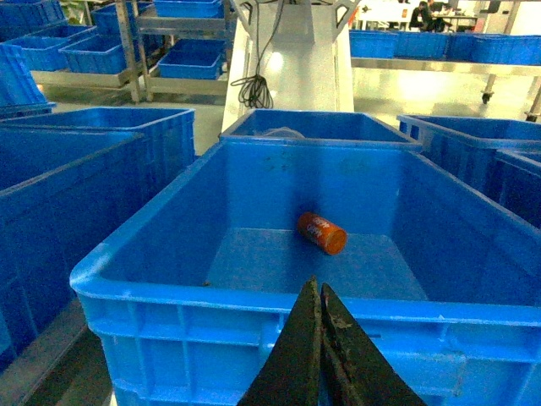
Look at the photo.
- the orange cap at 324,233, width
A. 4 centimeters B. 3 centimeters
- A.
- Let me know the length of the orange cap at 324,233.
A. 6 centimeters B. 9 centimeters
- B.
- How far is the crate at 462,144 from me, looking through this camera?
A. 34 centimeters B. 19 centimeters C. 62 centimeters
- C.
